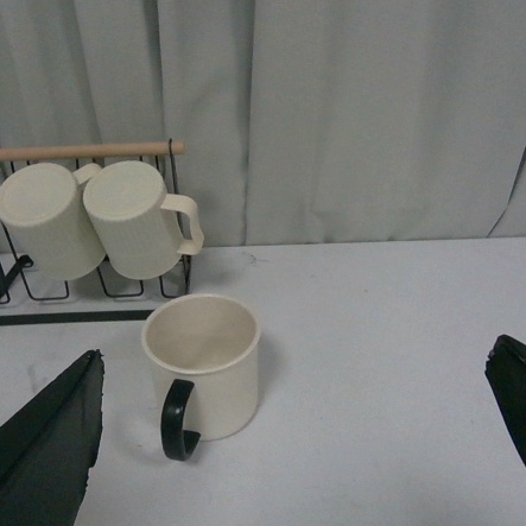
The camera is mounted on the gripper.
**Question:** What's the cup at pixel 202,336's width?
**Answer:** 7.8 centimeters.

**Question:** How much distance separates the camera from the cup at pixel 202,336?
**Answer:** 43.7 centimeters.

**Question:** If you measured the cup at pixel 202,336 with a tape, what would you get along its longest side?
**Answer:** 12.0 centimeters.

